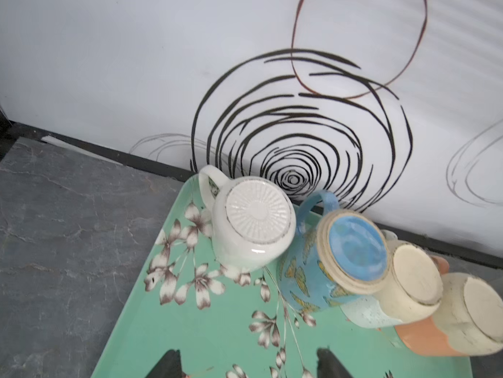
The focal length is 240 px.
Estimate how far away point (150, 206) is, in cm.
32.5
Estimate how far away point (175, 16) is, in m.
0.235
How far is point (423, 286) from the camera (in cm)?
26.5
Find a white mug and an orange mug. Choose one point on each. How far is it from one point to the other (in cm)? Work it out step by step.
White mug: pixel (253, 215), depth ≈ 25.4 cm
Orange mug: pixel (468, 326), depth ≈ 26.3 cm
Offset in the image plane ≈ 25.9 cm
Depth offset = 26.3 - 25.4 = 0.9 cm
Straight-line distance = sqrt(offset in the image plane^2 + depth offset^2) = sqrt(25.9^2 + 0.9^2) = 25.9 cm
